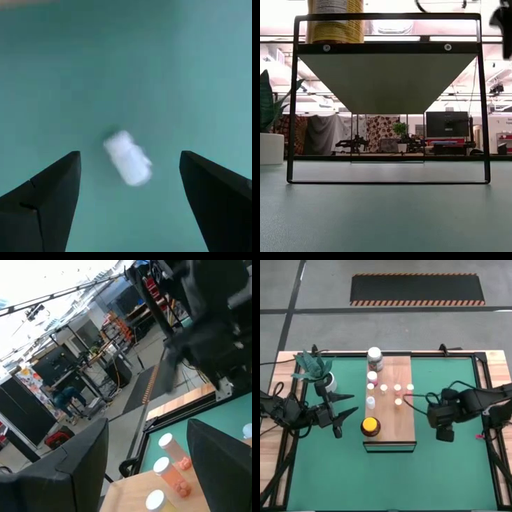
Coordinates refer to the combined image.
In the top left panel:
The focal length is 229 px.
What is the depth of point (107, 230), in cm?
30.3
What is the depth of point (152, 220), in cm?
31.4
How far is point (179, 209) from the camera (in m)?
0.321
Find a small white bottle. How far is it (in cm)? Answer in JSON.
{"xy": [127, 157], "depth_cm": 29.5}
